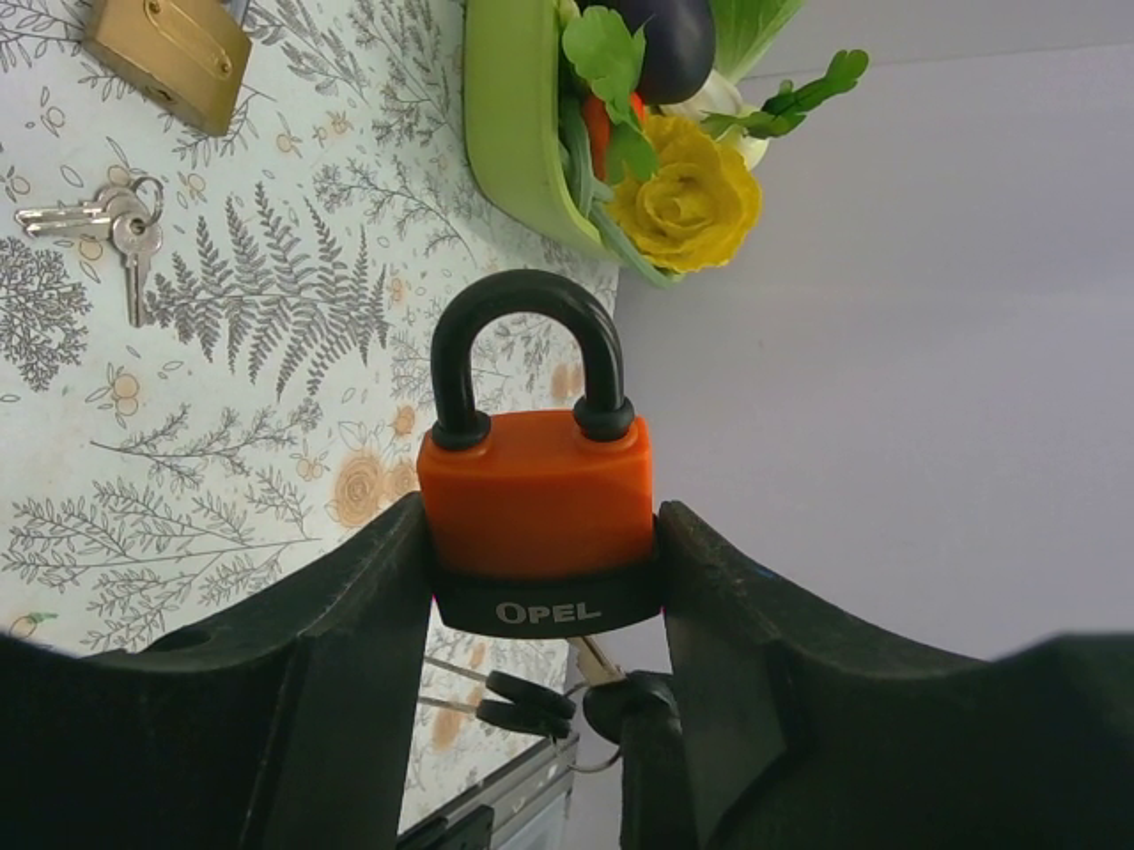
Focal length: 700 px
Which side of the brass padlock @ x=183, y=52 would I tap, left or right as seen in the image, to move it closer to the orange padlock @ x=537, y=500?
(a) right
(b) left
(b)
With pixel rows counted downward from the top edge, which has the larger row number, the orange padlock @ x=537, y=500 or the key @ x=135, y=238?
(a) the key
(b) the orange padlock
(b)
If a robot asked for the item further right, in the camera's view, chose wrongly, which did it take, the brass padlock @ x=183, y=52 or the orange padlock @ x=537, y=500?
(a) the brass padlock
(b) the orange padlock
(a)
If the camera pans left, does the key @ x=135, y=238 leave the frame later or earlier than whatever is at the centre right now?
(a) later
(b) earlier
(a)
